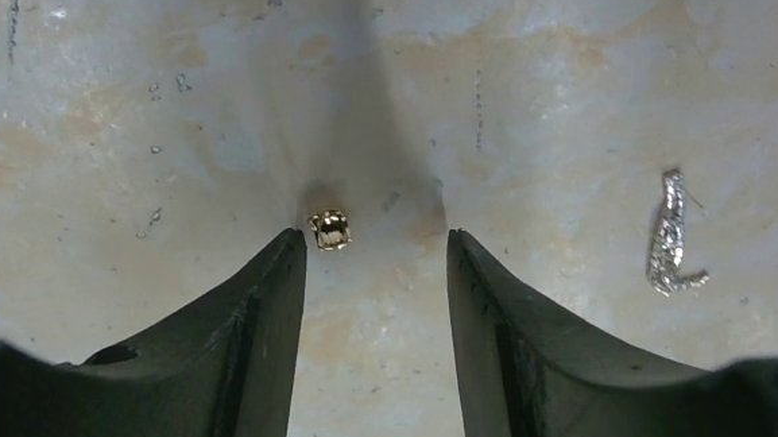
whats the distance gripper tips -> the tiny gold stud located at (331, 229)
No need to be exact.
roughly 1 cm
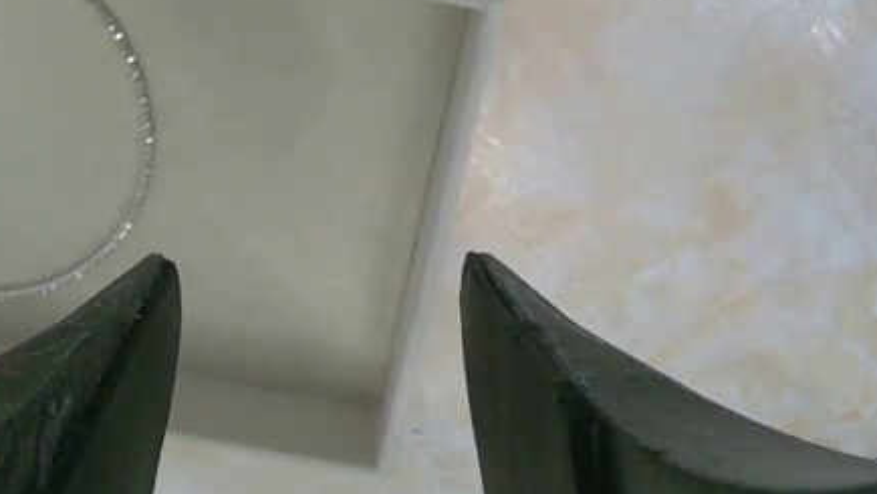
whats the distance gripper tips -> the shallow tray located at (444, 186)
No need to be exact.
roughly 9 cm
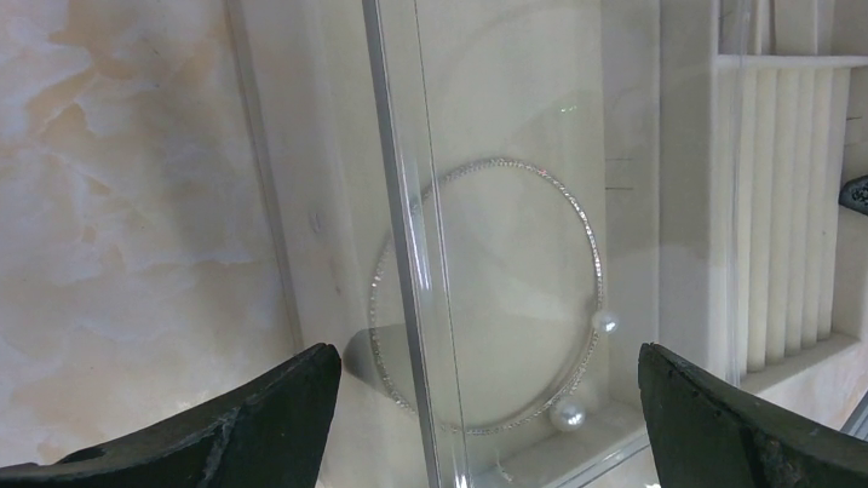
whats the distance gripper tips -> the beige tray located at (800, 242)
No need to be exact.
roughly 19 cm
